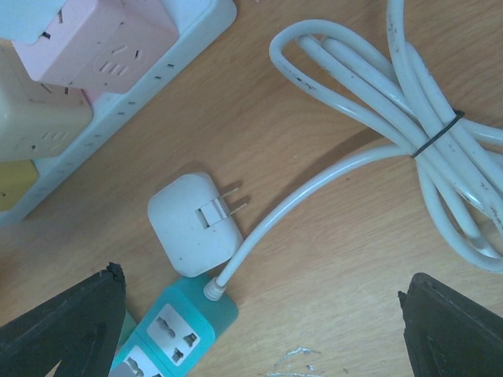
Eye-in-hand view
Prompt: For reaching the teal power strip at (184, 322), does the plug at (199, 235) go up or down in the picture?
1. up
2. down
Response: 2.

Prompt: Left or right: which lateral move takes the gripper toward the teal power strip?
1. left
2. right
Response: 1.

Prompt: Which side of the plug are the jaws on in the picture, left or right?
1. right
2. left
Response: 1.

